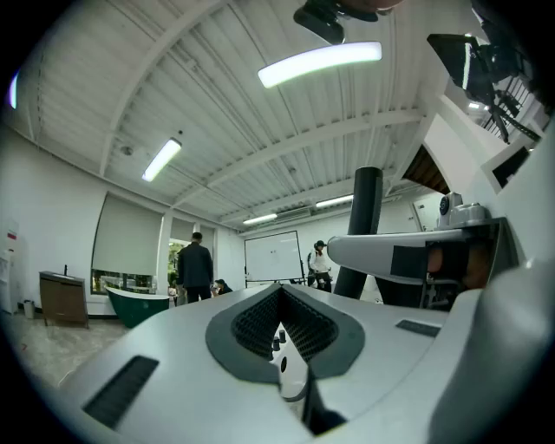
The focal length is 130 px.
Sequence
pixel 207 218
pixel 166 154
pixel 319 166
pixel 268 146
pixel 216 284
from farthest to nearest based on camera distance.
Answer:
pixel 207 218, pixel 216 284, pixel 319 166, pixel 268 146, pixel 166 154

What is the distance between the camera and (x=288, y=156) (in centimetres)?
218.5

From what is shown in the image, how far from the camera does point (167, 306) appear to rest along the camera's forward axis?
180.3 centimetres

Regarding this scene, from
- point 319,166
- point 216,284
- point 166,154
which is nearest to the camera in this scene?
point 166,154

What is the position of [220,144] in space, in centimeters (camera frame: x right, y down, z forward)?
(-88.7, -118.0, 174.7)

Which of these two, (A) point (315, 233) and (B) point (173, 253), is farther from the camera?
(A) point (315, 233)

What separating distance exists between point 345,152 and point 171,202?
13.492ft

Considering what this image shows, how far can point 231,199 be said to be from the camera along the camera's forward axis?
3.37 m

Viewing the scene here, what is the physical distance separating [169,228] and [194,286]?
2130 millimetres

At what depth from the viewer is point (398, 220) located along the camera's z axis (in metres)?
3.48

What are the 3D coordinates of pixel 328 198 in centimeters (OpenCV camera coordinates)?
(152.2, -70.7, 383.9)

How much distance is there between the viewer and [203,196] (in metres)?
3.02

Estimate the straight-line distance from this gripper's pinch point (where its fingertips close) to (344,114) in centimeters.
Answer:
223.5

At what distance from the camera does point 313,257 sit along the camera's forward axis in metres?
3.19

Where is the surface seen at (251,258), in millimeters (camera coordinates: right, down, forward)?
(-551, 783, 2625)

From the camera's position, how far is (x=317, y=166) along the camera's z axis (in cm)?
248.3

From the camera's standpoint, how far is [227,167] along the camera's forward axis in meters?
2.20

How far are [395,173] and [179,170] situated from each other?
460.1 cm

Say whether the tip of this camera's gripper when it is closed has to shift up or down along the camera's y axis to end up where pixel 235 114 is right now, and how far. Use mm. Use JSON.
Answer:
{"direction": "up", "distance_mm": 1409}

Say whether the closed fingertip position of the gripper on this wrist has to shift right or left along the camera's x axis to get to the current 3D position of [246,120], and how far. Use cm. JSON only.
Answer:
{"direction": "left", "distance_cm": 43.0}

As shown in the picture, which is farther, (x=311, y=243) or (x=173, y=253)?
(x=311, y=243)

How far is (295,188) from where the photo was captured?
320.3 centimetres

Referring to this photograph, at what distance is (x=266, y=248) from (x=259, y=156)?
67.09 inches

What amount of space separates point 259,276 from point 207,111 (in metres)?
2.79

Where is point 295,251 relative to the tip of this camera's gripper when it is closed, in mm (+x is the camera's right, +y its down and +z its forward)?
(299, 514, 2247)

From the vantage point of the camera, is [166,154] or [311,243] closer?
[166,154]

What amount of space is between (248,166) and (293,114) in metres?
1.05
